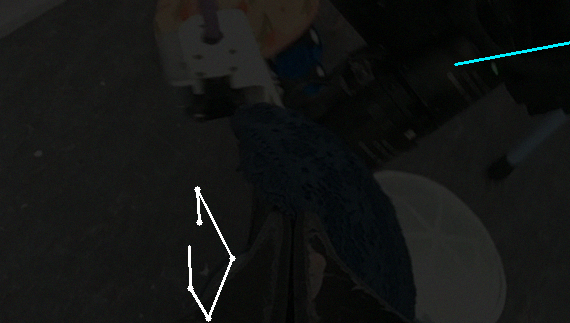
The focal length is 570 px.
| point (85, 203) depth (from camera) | 0.53 m |
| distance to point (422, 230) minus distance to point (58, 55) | -0.10 m |
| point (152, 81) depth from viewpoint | 0.60 m |
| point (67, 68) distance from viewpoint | 0.60 m |
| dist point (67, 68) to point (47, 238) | 0.19 m |
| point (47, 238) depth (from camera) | 0.51 m |
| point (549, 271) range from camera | 0.52 m |
